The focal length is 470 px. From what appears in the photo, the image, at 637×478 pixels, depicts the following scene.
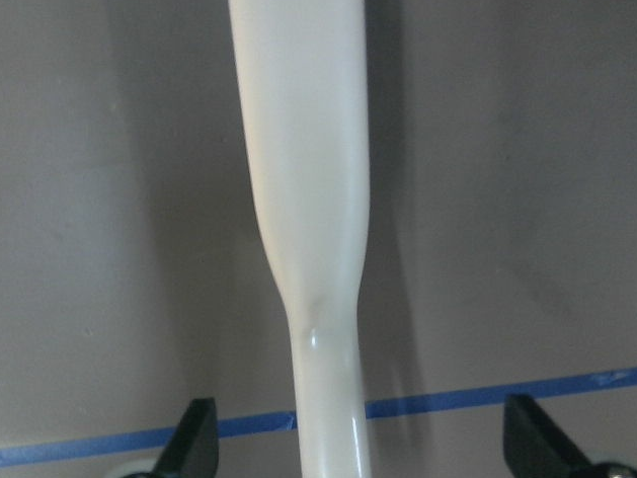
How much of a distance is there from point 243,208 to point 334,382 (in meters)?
0.086

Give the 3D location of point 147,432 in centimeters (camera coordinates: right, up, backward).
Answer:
(-8.5, -9.6, -23.3)

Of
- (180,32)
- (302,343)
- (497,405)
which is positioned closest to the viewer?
(302,343)

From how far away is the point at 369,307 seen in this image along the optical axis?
0.215 m

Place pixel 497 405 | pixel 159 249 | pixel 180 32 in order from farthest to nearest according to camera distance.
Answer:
pixel 497 405
pixel 159 249
pixel 180 32

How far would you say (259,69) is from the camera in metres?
0.143

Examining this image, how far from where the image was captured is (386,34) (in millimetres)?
185

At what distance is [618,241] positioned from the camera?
211 millimetres

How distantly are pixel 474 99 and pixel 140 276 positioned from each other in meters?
0.164

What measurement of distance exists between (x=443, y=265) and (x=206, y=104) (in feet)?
0.406

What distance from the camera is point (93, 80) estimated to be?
19.2 cm

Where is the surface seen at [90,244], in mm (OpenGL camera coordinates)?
(-101, -2, -209)

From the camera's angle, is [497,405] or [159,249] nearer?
[159,249]

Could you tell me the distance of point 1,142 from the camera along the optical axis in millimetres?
198

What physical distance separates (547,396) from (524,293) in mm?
57

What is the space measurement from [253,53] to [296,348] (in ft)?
0.320

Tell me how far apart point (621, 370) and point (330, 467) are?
160 mm

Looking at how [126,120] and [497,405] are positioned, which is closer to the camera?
[126,120]

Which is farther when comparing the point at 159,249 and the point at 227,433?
the point at 227,433

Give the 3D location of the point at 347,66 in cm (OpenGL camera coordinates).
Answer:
(0.9, 5.2, -14.0)

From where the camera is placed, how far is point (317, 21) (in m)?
0.137

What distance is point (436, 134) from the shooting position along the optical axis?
0.196 meters

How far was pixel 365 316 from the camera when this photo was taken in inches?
8.51
